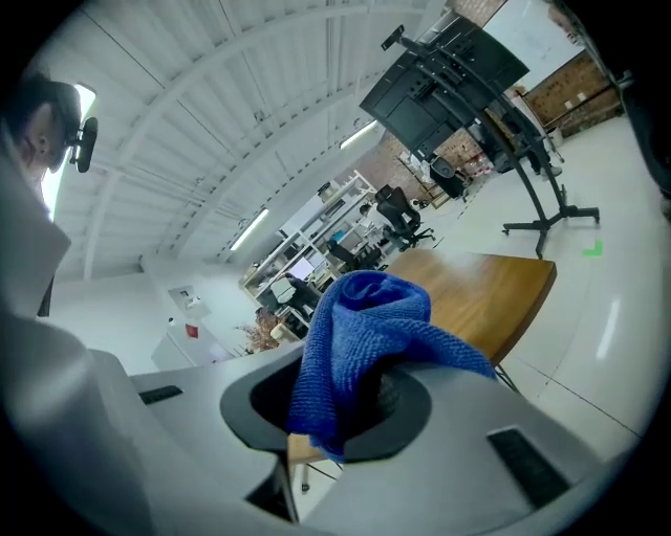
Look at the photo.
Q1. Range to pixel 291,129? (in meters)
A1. 1.93 m

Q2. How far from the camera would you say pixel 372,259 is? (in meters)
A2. 2.52 m

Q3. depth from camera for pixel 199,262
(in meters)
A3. 2.83 m

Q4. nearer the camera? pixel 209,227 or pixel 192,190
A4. Pixel 192,190

